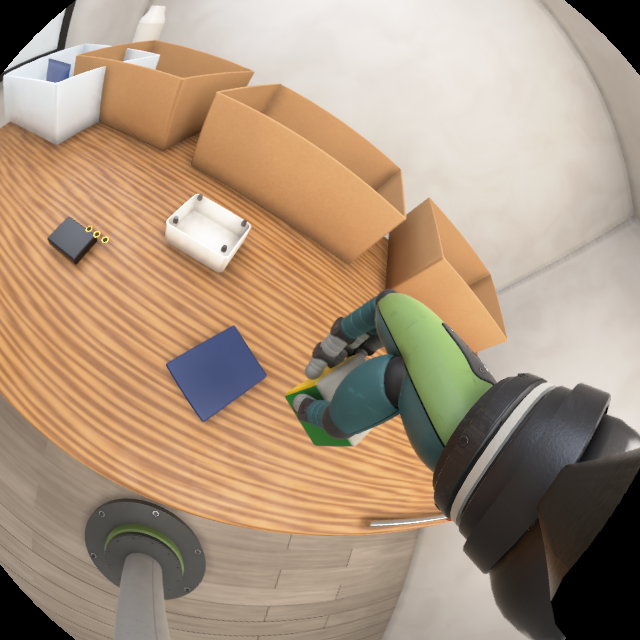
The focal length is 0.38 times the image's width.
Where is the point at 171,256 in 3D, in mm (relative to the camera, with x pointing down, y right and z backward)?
(-110, -257, -355)

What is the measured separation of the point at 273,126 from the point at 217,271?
0.970ft

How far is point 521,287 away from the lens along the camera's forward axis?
160.1 cm

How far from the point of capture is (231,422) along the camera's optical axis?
323 millimetres

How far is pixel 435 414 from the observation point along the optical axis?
2.69 inches

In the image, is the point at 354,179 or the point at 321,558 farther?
the point at 321,558

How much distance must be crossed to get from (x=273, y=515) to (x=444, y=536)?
5.787 feet

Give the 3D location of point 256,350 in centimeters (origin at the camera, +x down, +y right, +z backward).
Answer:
(5.0, -10.5, -39.0)

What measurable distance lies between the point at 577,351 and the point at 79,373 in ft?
7.28

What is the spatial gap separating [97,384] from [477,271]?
1.19m

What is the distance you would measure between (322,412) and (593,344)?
1968 millimetres

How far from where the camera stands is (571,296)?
112.6 centimetres

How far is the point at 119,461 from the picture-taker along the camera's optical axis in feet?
0.68

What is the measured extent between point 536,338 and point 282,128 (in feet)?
6.64

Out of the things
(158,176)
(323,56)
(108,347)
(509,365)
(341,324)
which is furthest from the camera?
(509,365)

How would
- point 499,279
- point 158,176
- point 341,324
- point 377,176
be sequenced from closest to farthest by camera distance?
point 341,324 < point 158,176 < point 377,176 < point 499,279

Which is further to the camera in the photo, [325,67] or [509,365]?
[509,365]

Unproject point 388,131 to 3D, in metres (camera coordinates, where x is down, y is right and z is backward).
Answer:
(-1.130, 0.410, -1.107)

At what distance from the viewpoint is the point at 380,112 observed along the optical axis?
40.07 inches

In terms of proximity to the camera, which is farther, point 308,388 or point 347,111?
point 347,111

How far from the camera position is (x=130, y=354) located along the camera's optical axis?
0.887ft

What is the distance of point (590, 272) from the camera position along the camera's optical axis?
0.99 meters

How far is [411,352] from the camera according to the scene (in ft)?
0.30
